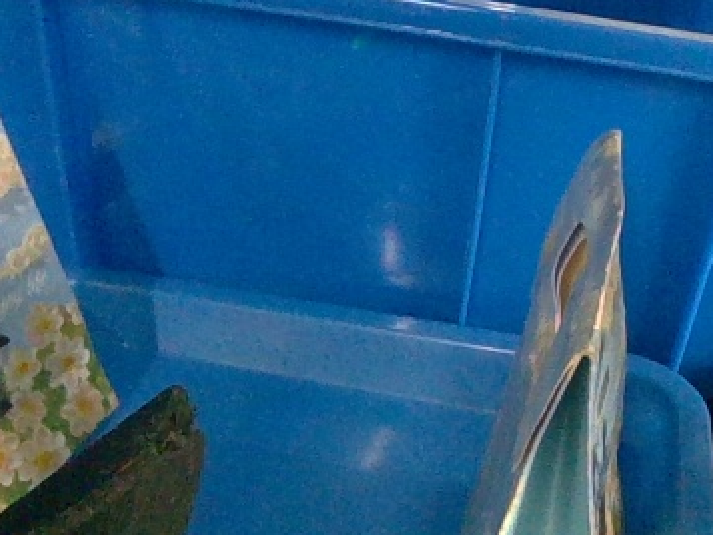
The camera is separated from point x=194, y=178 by 36.9 cm.
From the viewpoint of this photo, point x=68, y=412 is 33.9 cm away.
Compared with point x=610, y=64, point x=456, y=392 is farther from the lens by 7.3 cm.
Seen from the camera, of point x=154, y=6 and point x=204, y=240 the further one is point x=204, y=240.
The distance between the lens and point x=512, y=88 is 30.3 cm.
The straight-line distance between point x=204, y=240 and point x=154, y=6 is 11.0 cm.
